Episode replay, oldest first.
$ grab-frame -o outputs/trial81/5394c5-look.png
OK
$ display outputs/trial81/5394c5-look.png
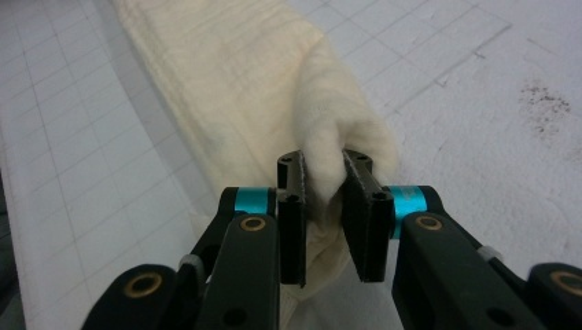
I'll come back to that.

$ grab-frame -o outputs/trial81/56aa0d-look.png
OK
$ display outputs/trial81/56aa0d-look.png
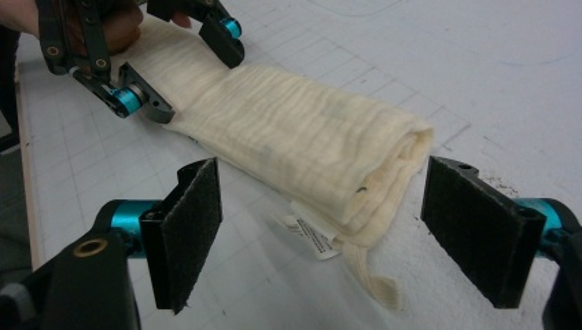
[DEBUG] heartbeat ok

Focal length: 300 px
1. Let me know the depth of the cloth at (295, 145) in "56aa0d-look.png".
Measured from the camera, the cloth at (295, 145) in "56aa0d-look.png" is 6 inches away.
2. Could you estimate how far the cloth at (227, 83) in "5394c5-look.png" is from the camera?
Looking through the camera, the cloth at (227, 83) in "5394c5-look.png" is about 6 inches away.
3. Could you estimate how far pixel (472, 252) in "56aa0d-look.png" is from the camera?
From where the picture was taken, pixel (472, 252) in "56aa0d-look.png" is about 3 inches away.
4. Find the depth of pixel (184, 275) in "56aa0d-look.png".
Relative to the camera, pixel (184, 275) in "56aa0d-look.png" sits at a depth of 3 inches.
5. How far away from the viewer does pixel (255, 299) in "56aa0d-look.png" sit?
Along the camera's viewing axis, pixel (255, 299) in "56aa0d-look.png" is 5 inches out.
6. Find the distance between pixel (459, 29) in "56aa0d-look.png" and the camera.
Pixel (459, 29) in "56aa0d-look.png" has a depth from the camera of 9 inches.
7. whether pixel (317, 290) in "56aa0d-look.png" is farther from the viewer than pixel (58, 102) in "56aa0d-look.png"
no
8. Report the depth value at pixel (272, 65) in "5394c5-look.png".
The distance between the lens and pixel (272, 65) in "5394c5-look.png" is 6 inches.
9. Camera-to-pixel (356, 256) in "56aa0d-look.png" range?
Seen from the camera, pixel (356, 256) in "56aa0d-look.png" lies at a depth of 5 inches.
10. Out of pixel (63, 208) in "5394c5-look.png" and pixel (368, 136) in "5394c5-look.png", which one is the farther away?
Comparing pixel (63, 208) in "5394c5-look.png" with pixel (368, 136) in "5394c5-look.png", the object at greater depth is pixel (63, 208) in "5394c5-look.png".
